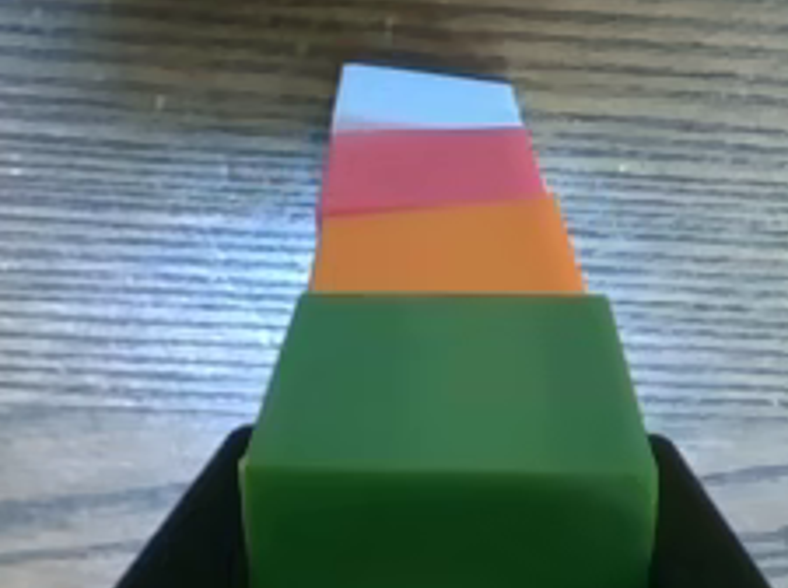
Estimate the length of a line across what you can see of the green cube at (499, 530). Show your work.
Actual size ≈ 2.7 cm
Edges: (246, 530), (653, 530)
Size in the image = 653 - 246 = 407 px
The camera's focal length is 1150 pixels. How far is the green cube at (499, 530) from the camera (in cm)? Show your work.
Distance from the camera = focal length * actual size / size in the image = 1150 * 2.7 / 407 = 7.6 cm
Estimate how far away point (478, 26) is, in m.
0.173
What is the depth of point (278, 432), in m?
0.078
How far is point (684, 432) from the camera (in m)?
0.196
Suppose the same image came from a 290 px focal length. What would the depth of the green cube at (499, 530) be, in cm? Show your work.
Distance from the camera = focal length * actual size / size in the image = 290 * 2.7 / 407 = 1.9 cm
